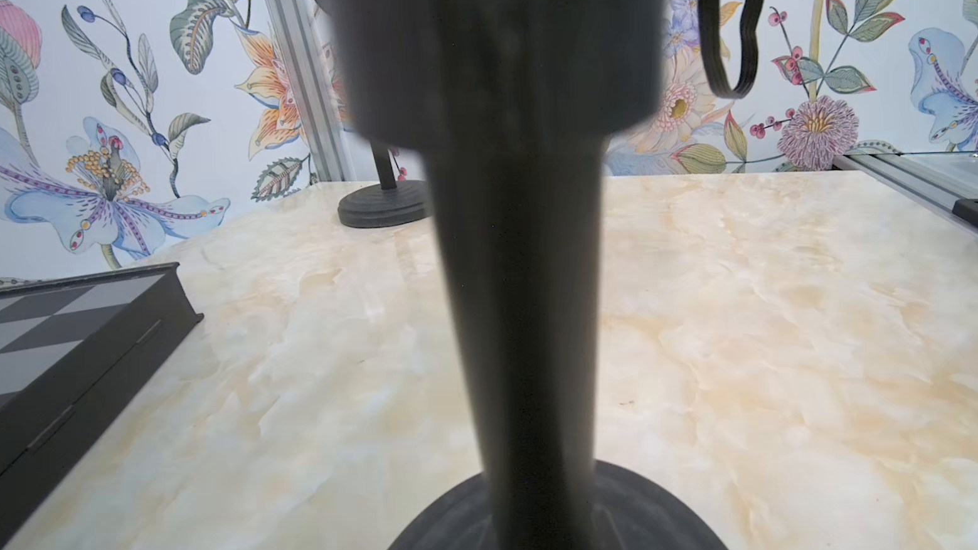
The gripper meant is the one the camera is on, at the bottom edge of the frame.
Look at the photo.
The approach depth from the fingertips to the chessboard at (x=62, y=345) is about 10.3 cm.
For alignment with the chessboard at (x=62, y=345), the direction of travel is left.
